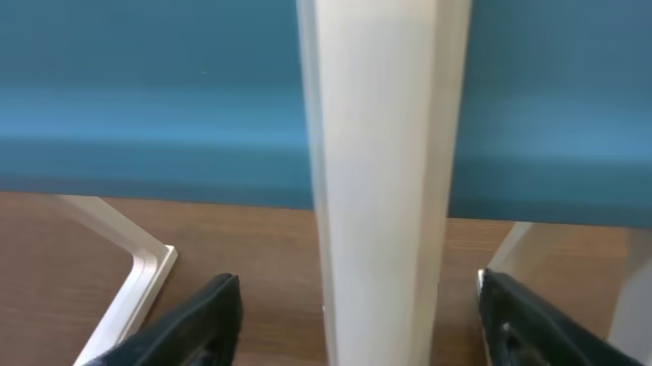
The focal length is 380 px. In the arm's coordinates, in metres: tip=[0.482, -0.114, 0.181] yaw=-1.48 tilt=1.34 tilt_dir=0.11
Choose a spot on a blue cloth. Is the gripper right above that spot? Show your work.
Blue cloth: at (150, 111)
Going straight down, the gripper lands: below the image
Error right in the image ≈ -0.056 m
Error up in the image ≈ 0.028 m
Image right, in the arm's axes = (cos(yaw), sin(yaw)) = (cos(-1.48), sin(-1.48)) = (0.091, -0.996)
Image up, in the arm's axes = (-sin(yaw), cos(yaw)) = (0.996, 0.091)
Move = error right * image right + error up * image up = -0.056 * (0.091, -0.996) + 0.028 * (0.996, 0.091) = (0.023, 0.058) m
Target = tip + move = (0.482, -0.114) + (0.023, 0.058) = (0.505, -0.056) m
Length of the move = sqrt(0.023^2 + 0.058^2) = 0.062 m
Lined up (within 0.02 m)? 0.062 >= 0.02, so no
